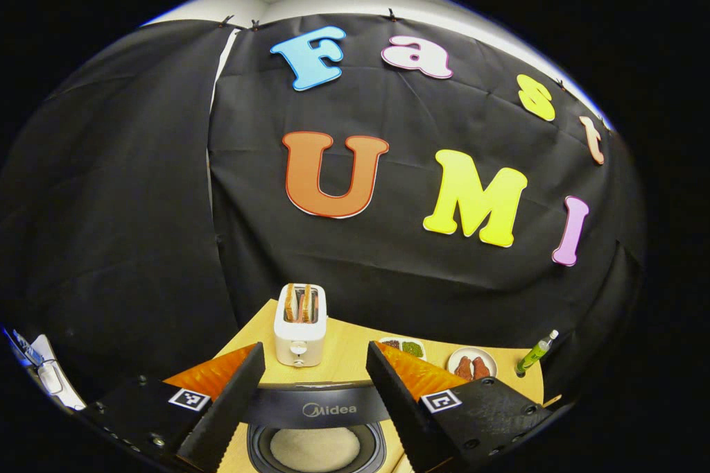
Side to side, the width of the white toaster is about 11.3 centimetres.
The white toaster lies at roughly 44.1 centimetres from the camera.
